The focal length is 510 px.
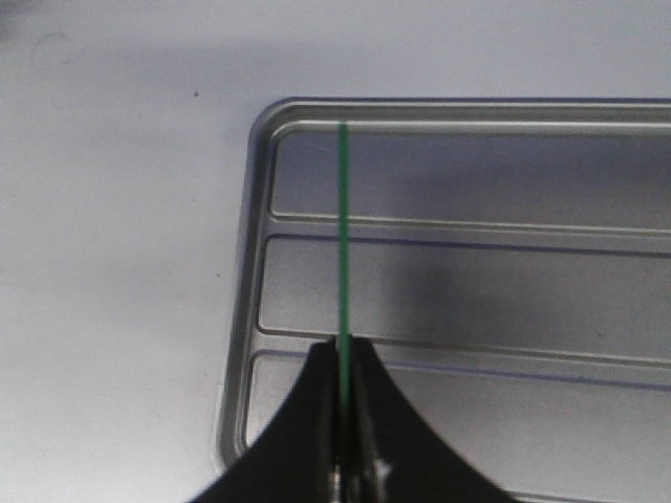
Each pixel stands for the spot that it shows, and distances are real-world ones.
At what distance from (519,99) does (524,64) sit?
0.024m

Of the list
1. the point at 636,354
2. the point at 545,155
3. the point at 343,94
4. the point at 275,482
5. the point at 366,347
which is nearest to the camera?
the point at 275,482

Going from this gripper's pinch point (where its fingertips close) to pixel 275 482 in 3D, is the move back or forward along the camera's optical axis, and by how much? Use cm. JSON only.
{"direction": "back", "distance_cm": 5.1}

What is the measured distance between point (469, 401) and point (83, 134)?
7.64 inches

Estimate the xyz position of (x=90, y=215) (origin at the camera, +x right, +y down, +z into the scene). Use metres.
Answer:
(-0.102, -0.010, 0.220)

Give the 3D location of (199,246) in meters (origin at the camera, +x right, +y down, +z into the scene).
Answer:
(-0.054, 0.003, 0.210)

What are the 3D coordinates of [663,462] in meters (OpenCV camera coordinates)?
(0.107, 0.072, 0.167)

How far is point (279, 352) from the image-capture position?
0.192 m

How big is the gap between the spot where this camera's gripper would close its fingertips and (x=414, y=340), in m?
0.074

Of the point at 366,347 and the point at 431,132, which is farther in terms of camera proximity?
the point at 431,132

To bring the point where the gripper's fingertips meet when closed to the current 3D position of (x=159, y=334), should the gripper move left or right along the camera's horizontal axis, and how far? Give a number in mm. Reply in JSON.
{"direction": "left", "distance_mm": 70}

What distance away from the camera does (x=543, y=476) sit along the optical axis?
0.170 m

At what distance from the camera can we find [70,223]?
0.220 m

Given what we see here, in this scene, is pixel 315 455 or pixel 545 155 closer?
pixel 315 455

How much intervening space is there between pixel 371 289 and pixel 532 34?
12.6 cm

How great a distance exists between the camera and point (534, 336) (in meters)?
0.182

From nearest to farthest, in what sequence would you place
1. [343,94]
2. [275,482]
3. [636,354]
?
[275,482]
[636,354]
[343,94]

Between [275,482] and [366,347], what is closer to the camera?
[275,482]

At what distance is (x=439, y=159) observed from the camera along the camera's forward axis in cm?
20.2

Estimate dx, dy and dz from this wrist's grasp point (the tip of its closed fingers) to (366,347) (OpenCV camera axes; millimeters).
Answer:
(4, -9, -8)

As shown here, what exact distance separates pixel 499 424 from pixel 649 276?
7.4 centimetres

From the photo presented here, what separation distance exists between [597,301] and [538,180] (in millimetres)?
48

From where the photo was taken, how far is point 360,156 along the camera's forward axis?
0.207m

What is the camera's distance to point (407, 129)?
0.680 ft

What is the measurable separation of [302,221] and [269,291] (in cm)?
3.0

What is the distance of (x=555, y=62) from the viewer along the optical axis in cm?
21.0

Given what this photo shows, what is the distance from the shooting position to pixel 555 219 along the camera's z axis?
0.627ft
